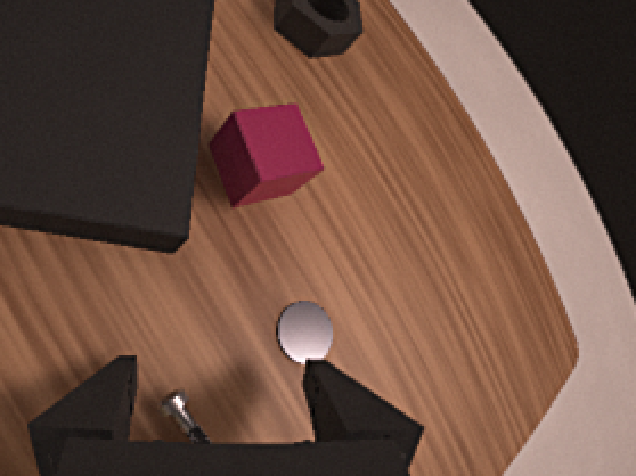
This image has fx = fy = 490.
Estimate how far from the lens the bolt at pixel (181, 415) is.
Around 14.7 centimeters.
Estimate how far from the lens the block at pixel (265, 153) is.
Around 16.8 centimeters.
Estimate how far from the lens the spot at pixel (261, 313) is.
Around 18.1 centimeters.
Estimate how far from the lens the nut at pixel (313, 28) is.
Around 21.7 centimeters.
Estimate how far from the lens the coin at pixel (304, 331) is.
Around 18.6 centimeters.
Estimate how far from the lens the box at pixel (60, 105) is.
Around 14.1 centimeters.
